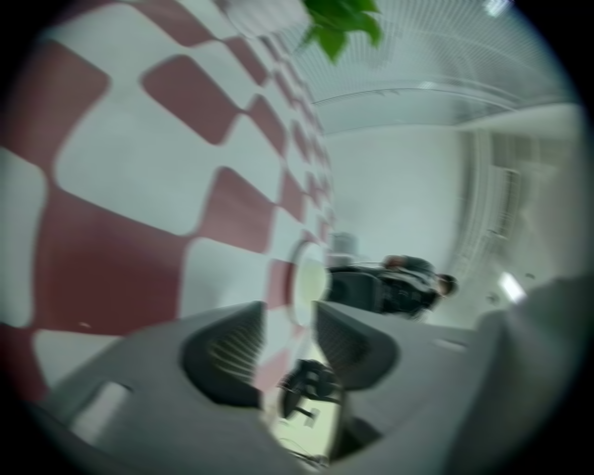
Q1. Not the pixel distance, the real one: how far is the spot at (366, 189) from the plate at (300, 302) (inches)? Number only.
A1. 93.3

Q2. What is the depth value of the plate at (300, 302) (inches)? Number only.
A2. 8.5

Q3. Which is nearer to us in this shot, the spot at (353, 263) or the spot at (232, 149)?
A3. spot at (232, 149)

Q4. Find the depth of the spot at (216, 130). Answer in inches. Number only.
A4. 3.5

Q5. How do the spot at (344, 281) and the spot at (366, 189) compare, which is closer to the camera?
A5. spot at (344, 281)

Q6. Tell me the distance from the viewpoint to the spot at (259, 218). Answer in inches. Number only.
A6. 5.6

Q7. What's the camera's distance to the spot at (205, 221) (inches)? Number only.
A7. 3.4

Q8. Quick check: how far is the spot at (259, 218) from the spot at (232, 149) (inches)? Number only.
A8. 2.8

